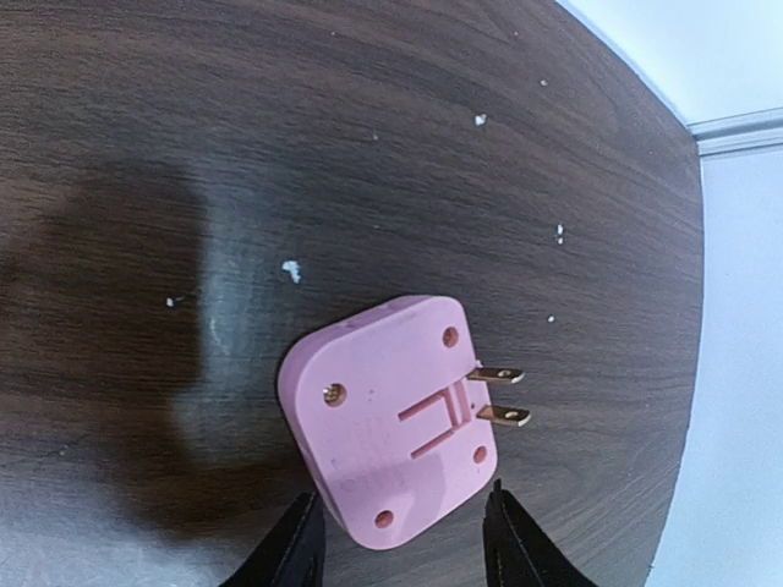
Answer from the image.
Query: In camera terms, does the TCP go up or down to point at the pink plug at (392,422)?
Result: up
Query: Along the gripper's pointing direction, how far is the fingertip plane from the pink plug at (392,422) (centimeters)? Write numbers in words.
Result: two centimetres
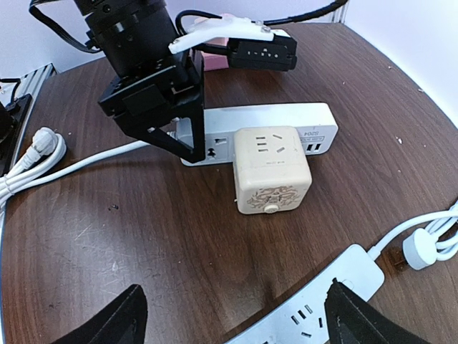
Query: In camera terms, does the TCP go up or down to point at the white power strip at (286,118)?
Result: up
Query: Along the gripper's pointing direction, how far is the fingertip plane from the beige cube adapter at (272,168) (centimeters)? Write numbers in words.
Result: ten centimetres
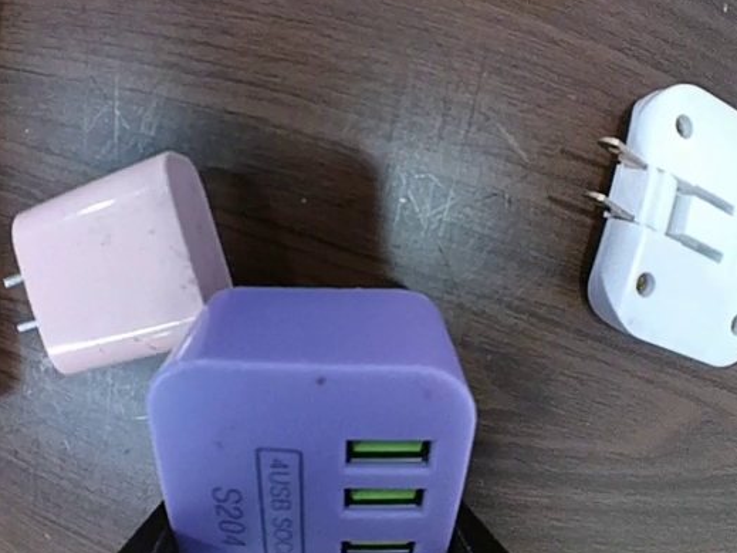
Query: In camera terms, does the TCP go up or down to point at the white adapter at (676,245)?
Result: up
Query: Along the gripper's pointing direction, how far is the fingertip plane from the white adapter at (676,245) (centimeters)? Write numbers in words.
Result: two centimetres
